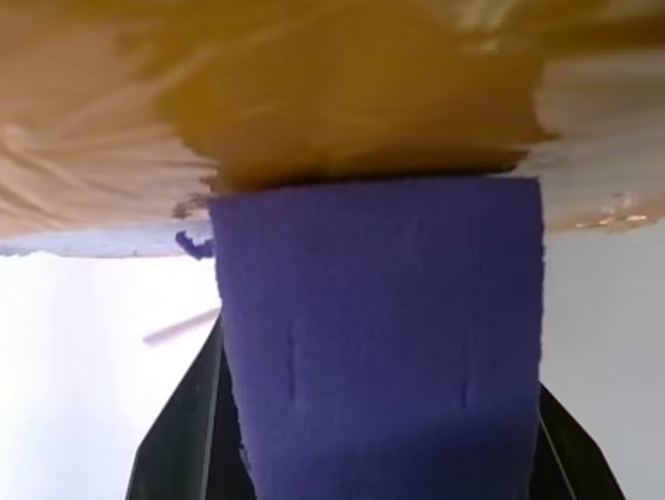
- In this picture, how far from the camera is pixel (453, 493)?
- 0.063 m
- I need to know if pixel (348, 469) is closer than 0.03 m to the camera. Write 1 for yes and 0 for no.
- 0
- How far into the scene is pixel (605, 481), counting from the camera?
- 0.067 m
- Roughly how far is pixel (348, 469) from pixel (185, 438) in the actual scene?
- 0.016 m
